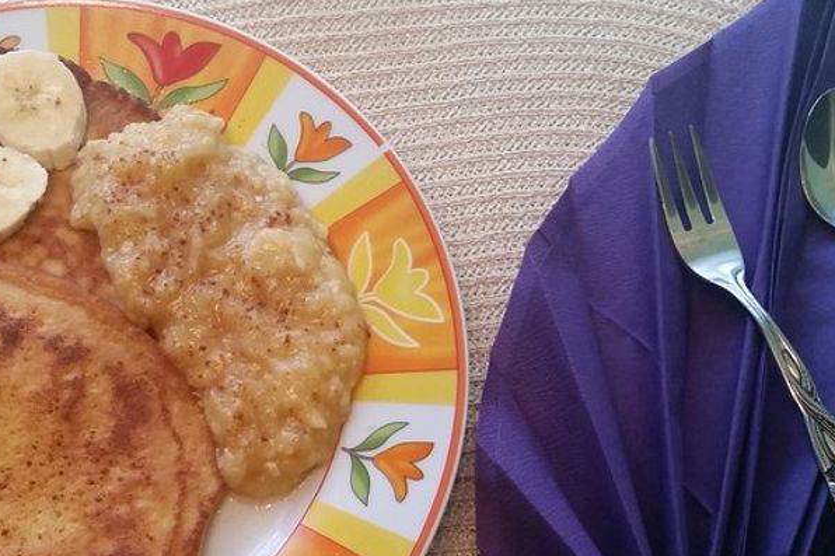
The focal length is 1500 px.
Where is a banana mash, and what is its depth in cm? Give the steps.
Location: (227, 289)
Opposite edges: (135, 123), (322, 460)
Span in pixels = √((322 − 135)² + (460 − 123)²) = 385 px
True span ≈ 11.7 cm
Depth = focal length × true span / span in pixels = 1500 × 11.7 / 385 = 45.6 cm
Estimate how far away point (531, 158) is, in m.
0.505
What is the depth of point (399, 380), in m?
0.457
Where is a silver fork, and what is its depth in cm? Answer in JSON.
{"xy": [821, 425], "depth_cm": 43.1}
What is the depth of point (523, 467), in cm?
44.0
